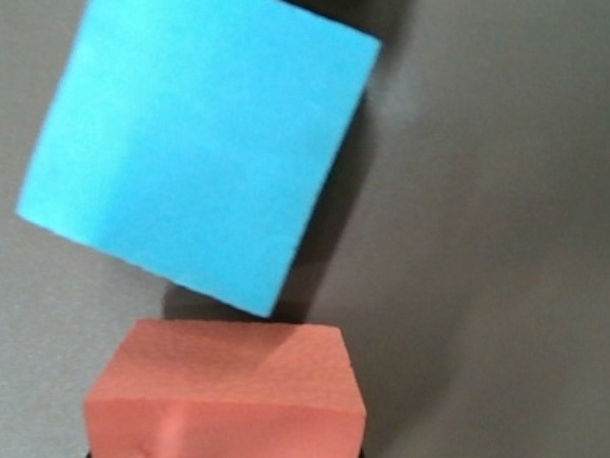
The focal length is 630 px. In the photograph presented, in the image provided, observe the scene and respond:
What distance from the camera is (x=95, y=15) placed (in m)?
0.13

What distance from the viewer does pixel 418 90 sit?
18.9 centimetres

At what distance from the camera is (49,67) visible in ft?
0.59

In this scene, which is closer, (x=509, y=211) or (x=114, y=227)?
(x=114, y=227)

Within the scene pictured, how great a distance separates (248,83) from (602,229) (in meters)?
0.13

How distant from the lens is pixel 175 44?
12.7 centimetres

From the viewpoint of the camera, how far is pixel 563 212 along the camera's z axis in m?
0.20

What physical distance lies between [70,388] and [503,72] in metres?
0.16

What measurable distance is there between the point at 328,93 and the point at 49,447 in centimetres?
14.9

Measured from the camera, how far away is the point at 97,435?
126 millimetres

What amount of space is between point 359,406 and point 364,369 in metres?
0.07

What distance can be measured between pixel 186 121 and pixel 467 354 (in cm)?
12.2

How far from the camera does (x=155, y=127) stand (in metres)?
0.13

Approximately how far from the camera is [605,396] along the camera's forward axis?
207 mm

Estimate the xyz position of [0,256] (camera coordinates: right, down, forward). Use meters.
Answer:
(-0.093, 0.008, 0.188)

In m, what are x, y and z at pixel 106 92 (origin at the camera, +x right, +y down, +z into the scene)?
(-0.041, -0.028, 0.128)

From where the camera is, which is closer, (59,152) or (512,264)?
(59,152)

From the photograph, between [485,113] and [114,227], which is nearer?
[114,227]

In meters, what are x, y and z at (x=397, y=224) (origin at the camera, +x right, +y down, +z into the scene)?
(0.028, -0.001, 0.194)

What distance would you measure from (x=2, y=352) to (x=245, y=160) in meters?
0.12

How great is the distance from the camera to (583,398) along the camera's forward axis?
20.7 cm
